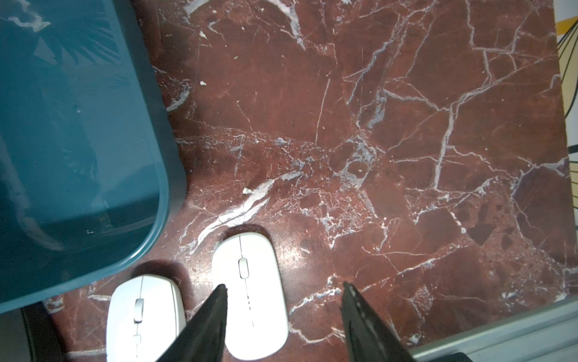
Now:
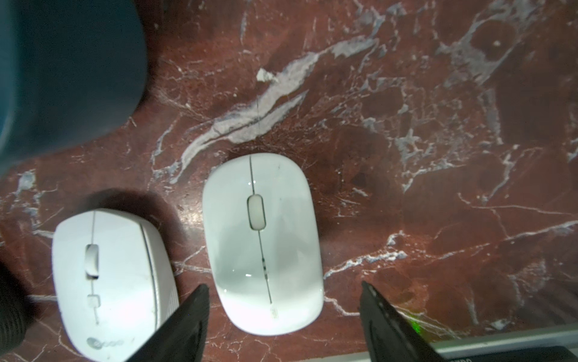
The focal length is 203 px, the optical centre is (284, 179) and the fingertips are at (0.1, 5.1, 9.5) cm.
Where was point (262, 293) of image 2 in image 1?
[248, 322]
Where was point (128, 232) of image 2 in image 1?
[164, 288]
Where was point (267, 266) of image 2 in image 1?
[250, 301]
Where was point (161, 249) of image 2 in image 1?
[180, 300]
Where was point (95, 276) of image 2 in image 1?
[139, 321]
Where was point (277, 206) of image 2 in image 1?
[256, 263]
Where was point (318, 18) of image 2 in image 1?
[273, 164]
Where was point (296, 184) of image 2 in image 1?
[266, 249]
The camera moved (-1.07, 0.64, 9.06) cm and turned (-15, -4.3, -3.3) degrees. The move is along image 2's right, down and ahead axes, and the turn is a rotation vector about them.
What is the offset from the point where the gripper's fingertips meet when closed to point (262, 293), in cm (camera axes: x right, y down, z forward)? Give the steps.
Same point in image 1: (248, 322)
Lens distortion: small, but non-square pixels can throw off triangulation
Depth by eye ≈ 10.4 cm
Right of the camera ≈ -1.1 cm
Down from the camera ≈ 5.4 cm
Offset = (right, down, depth) − fingertips = (-1.1, 5.4, 10.4) − (0.1, 5.1, 9.5) = (-1.2, 0.3, 0.9) cm
Between the fingers? maybe
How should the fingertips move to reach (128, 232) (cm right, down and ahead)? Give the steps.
Same point in image 1: (164, 288)
Lens distortion: small
With the camera's turn undone = (164, 288) rotated by (15, 4.3, 3.3) degrees = (189, 218)
Parallax in x = 189 − 128 = 61 px
Pixels from centre = 189 − 284 = -95 px
Depth = (focal length × move right − pixels from centre × move ahead) ÷ parallax = (203 × (-1.07) − (-95) × 9.06) ÷ 61 = (-217.21 − (-860.7)) ÷ 61 = 643.49 ÷ 61 = 10.5 cm
Right of the camera ≈ -8.1 cm
Down from the camera ≈ 2.6 cm
Offset = (right, down, depth) − fingertips = (-8.1, 2.6, 10.5) − (0.1, 5.1, 9.5) = (-8.2, -2.5, 1.0) cm
Between the fingers? no
